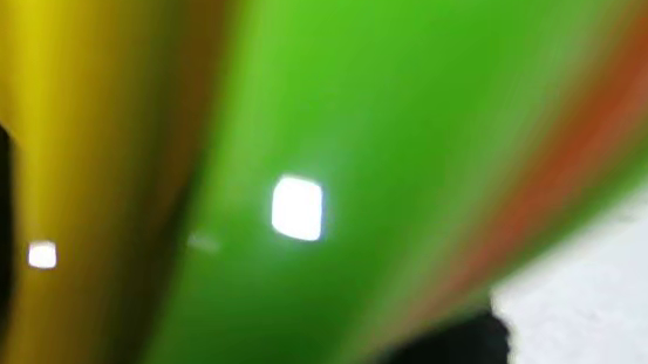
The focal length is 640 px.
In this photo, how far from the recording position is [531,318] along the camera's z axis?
1.048ft

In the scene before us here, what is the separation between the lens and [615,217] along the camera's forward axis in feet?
1.004

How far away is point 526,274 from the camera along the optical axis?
0.319 meters

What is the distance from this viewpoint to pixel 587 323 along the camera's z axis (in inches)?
12.29

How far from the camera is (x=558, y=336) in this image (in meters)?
0.316
